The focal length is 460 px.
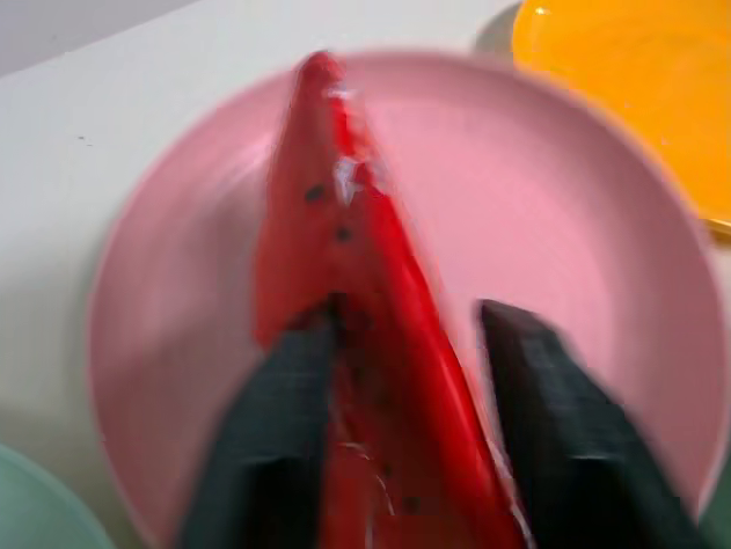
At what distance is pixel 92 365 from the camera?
13.6cm

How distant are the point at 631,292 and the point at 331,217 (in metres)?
0.125

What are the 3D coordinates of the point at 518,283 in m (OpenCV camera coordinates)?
(0.057, 0.003, 0.172)

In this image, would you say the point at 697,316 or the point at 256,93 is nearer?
the point at 697,316

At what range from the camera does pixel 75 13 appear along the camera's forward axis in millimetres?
250

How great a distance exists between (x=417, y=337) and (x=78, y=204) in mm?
172

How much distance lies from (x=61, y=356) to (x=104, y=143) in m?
0.103

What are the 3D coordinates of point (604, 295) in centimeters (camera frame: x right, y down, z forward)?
(8.7, 0.8, 16.6)

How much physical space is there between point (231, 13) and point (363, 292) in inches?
9.22

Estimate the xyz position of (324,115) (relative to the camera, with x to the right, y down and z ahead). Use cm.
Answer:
(-0.9, -3.4, 9.8)

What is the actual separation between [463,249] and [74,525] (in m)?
0.152

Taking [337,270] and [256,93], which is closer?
[337,270]

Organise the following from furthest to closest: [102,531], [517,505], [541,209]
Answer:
1. [541,209]
2. [102,531]
3. [517,505]

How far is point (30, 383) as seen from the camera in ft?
0.483

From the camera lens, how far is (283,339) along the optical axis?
0.289 feet

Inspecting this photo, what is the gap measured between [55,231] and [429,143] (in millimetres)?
158

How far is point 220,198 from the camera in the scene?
18.0cm

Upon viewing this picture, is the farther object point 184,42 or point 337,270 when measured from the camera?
point 184,42

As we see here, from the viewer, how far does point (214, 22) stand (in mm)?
249

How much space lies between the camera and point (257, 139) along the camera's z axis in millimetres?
190

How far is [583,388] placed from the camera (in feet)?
0.233

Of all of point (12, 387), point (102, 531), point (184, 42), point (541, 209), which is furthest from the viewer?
point (184, 42)

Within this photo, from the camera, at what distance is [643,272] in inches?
6.51
